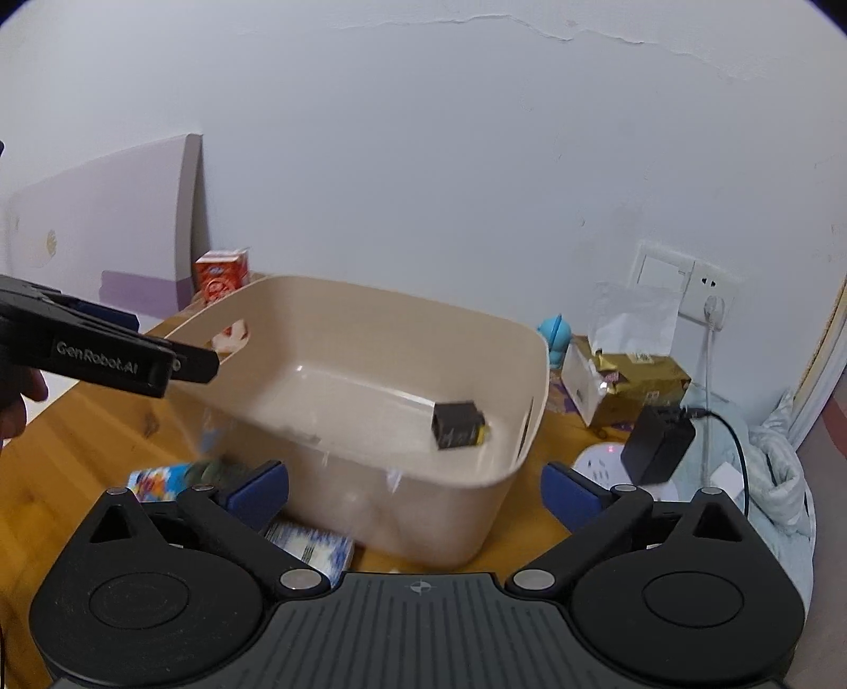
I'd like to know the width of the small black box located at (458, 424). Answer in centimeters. 5.0
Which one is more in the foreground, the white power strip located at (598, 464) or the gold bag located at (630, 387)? white power strip
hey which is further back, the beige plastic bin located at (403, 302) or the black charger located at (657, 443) beige plastic bin
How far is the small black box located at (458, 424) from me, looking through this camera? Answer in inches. 13.7
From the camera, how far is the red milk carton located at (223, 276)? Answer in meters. 0.406
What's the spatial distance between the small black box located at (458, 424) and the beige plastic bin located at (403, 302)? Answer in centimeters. 12.4
